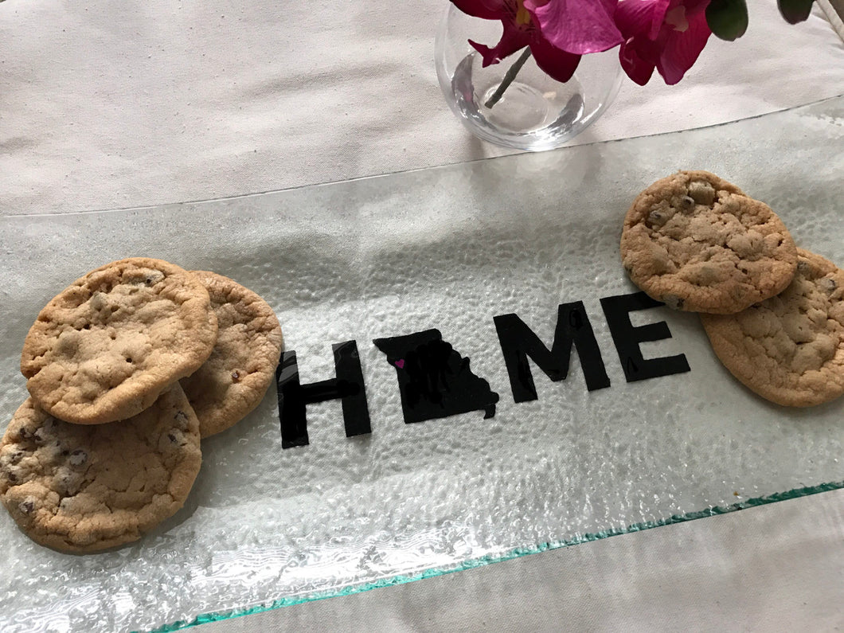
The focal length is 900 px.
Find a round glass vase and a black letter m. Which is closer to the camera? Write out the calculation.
Round glass vase: pixel (528, 93), depth ~ 47.7 cm
Black letter m: pixel (553, 356), depth ~ 42.2 cm
Depths: 42.2 < 47.7
Answer: black letter m
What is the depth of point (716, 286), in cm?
41.8
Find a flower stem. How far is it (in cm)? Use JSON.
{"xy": [508, 79], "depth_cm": 45.4}
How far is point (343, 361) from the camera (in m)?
0.421
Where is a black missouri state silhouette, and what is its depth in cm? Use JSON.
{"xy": [435, 378], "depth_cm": 41.8}
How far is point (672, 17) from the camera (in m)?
0.342
